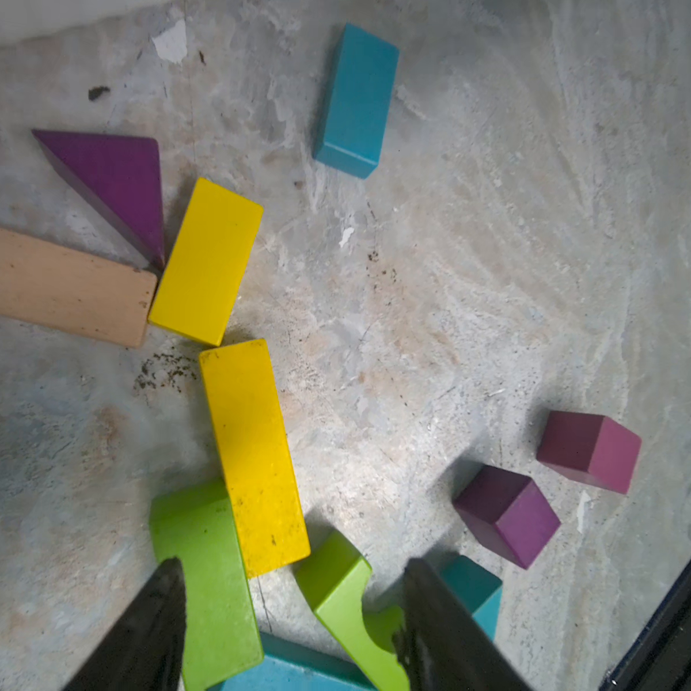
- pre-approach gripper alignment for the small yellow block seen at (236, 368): 0.023 metres to the left, then 0.009 metres up
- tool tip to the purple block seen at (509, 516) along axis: 0.065 metres
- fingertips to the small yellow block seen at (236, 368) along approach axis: 0.079 metres
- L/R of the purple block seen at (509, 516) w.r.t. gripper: right
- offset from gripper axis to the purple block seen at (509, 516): 0.099 metres to the right, then 0.056 metres down
